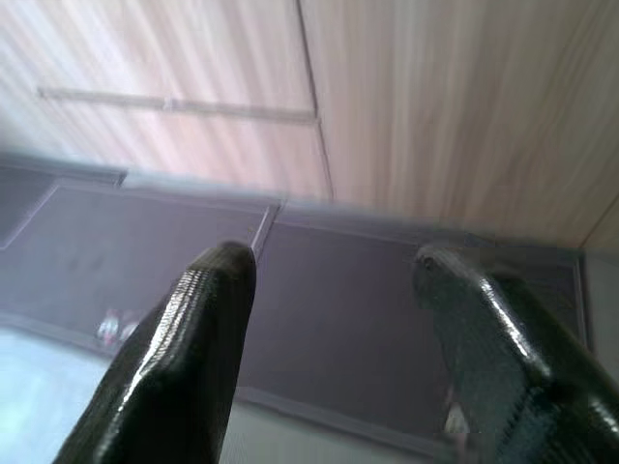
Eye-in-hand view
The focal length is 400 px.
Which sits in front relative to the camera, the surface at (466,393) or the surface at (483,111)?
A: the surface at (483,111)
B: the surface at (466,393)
B
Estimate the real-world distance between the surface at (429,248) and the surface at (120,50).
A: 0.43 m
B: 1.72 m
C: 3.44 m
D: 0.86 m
D
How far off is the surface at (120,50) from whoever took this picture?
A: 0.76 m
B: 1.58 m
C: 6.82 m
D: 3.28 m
A
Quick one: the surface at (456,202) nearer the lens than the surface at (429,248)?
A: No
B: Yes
A
